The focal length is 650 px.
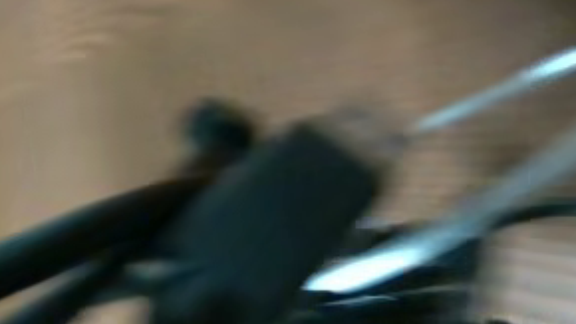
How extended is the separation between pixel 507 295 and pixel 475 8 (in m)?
0.097

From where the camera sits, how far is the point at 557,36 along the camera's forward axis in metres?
0.196

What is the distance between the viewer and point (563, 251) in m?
0.202

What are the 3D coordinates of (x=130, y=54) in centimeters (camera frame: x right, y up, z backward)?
(-11.3, 7.7, -45.9)

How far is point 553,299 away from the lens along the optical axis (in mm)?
206

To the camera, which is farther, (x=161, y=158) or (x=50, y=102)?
(x=50, y=102)

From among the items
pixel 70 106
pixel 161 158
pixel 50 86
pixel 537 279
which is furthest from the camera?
pixel 50 86

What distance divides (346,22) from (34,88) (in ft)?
1.639

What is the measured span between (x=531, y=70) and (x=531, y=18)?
0.63 inches

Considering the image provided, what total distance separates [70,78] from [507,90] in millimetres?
452

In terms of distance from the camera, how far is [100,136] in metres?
0.526

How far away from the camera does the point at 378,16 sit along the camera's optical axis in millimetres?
256

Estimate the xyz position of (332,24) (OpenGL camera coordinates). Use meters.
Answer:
(0.019, 0.059, -0.278)

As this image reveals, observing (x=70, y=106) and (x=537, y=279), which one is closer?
(x=537, y=279)

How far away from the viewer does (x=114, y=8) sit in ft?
1.557

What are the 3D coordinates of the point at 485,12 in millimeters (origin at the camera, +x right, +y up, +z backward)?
(66, 50, -215)

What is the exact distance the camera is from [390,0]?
0.249 m

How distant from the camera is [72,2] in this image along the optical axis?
1.795 feet

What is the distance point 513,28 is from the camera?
0.208m

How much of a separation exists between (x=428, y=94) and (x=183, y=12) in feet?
0.650

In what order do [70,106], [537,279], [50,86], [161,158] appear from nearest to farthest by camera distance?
[537,279], [161,158], [70,106], [50,86]

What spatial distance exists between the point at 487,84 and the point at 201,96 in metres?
0.201
